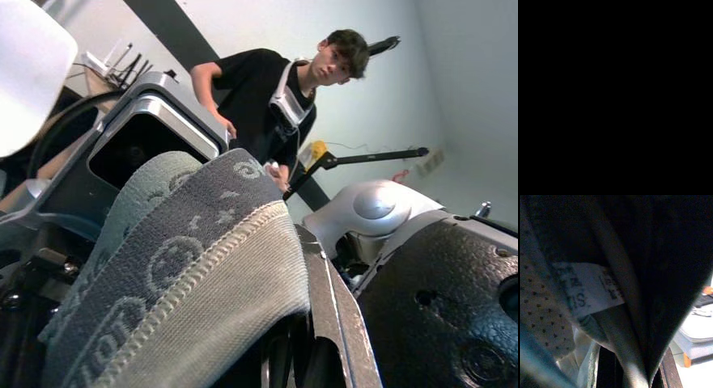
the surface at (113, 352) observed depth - 0.060 m
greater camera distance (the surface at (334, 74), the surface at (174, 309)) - The surface at (334, 74)
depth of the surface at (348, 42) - 1.059 m
